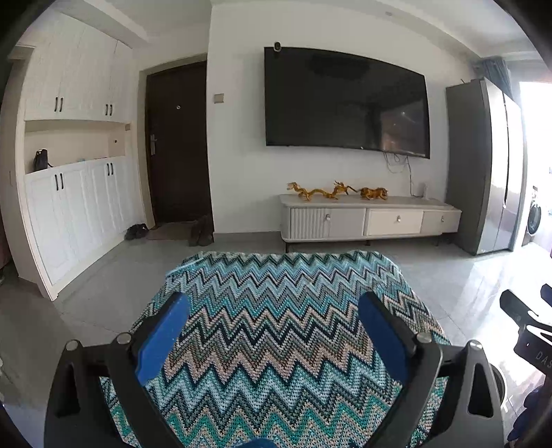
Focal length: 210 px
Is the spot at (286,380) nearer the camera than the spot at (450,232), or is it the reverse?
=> the spot at (286,380)
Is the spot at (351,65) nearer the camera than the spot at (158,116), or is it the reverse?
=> the spot at (351,65)
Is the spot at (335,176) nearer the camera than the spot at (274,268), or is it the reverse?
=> the spot at (274,268)
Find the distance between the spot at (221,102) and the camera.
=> about 5.0 ft
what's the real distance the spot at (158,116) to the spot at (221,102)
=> about 3.8 ft
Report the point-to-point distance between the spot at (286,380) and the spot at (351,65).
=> about 6.7 ft
